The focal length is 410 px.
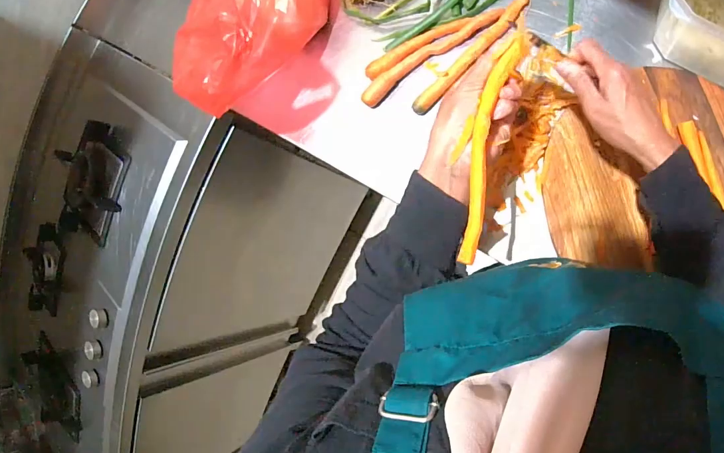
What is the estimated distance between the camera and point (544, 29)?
44.3cm

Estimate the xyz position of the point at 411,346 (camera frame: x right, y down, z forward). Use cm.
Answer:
(2.9, 7.4, 24.6)

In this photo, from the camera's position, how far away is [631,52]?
39.7 centimetres

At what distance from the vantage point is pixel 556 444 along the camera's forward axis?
141 mm

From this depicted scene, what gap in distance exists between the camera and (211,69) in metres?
0.414

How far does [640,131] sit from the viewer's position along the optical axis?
269 millimetres

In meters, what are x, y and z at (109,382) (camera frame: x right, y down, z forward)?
(-0.522, 0.286, 0.658)

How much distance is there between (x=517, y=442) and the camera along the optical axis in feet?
0.498

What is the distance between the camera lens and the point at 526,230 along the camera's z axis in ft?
1.395

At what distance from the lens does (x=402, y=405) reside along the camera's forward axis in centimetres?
19.9

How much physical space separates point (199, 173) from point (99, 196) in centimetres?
27.6

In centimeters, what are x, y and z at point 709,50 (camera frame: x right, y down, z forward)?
(37.7, -21.4, 30.7)

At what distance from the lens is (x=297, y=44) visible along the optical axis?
0.511 meters
